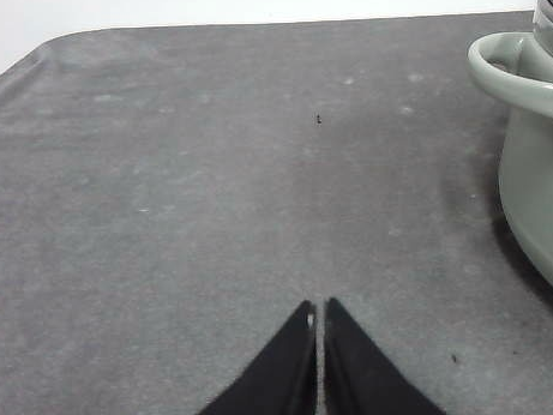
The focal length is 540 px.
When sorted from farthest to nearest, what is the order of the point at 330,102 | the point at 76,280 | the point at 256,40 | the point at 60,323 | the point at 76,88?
the point at 256,40, the point at 76,88, the point at 330,102, the point at 76,280, the point at 60,323

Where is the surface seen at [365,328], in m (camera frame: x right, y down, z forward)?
(0.045, 0.061, 0.275)

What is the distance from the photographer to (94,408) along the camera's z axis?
25.6cm

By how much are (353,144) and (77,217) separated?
0.208 meters

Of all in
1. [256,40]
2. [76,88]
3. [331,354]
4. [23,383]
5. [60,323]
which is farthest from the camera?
[256,40]

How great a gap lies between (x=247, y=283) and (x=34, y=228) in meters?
0.158

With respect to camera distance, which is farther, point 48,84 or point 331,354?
point 48,84

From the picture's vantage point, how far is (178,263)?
33.1 cm

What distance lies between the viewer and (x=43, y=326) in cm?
30.1

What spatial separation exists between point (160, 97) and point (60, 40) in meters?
0.275

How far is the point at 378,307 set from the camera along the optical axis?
285 millimetres

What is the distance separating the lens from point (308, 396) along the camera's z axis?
0.103m

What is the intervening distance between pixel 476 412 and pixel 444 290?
0.238 ft

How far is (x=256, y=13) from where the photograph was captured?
72.1 cm

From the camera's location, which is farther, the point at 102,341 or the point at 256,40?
the point at 256,40

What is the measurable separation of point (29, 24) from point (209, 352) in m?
0.649

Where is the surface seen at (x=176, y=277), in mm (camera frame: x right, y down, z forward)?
(-57, 40, 321)

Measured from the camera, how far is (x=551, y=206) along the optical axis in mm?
236

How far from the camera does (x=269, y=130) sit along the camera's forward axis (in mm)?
464

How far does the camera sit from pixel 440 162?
1.293ft

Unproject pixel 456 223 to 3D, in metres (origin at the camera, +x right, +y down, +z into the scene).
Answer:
(0.113, 0.010, 0.334)

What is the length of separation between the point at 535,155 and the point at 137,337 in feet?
0.702
